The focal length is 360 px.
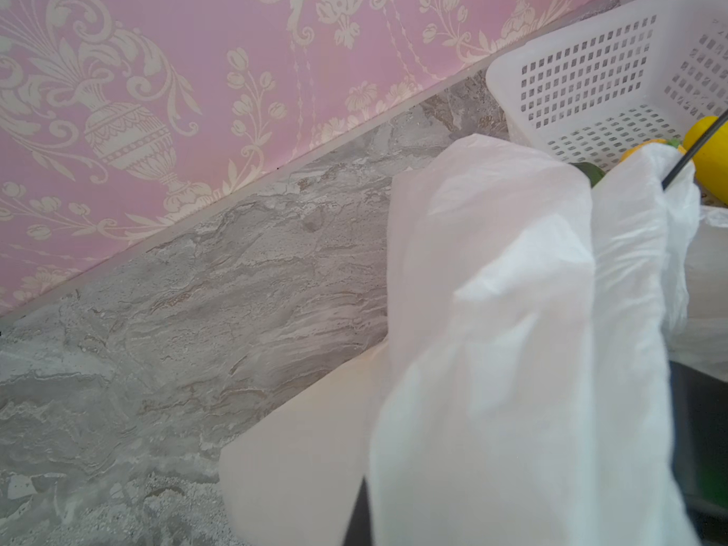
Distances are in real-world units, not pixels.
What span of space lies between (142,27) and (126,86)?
61 millimetres

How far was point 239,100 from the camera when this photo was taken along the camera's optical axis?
0.45 m

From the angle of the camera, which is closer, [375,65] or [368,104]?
[375,65]

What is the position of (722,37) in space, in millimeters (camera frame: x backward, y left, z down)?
(-332, -375, -230)

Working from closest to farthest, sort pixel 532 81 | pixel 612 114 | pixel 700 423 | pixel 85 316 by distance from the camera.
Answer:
pixel 700 423 < pixel 532 81 < pixel 612 114 < pixel 85 316

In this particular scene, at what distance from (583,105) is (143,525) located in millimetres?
618

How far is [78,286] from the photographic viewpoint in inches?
20.01

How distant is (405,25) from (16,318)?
0.62 m

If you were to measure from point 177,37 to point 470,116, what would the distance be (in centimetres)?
35.8

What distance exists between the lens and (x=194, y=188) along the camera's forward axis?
513 mm

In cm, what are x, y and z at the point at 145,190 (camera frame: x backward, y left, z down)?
(-48.7, 28.1, -10.1)

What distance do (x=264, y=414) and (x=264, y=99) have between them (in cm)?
35.1

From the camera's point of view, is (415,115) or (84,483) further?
(415,115)

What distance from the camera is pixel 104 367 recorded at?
439mm

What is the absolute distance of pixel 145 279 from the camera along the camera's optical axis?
0.48 m

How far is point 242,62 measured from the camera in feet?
1.37

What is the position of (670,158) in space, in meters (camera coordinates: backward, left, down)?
(-0.121, -0.113, -0.039)

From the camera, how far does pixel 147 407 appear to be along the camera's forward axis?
0.40 metres

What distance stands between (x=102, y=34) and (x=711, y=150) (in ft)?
1.96

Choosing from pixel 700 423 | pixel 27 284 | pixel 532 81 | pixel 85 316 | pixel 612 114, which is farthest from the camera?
pixel 27 284

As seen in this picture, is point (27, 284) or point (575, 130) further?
point (27, 284)

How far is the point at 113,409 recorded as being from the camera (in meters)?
0.41

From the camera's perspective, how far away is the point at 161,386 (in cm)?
41.0
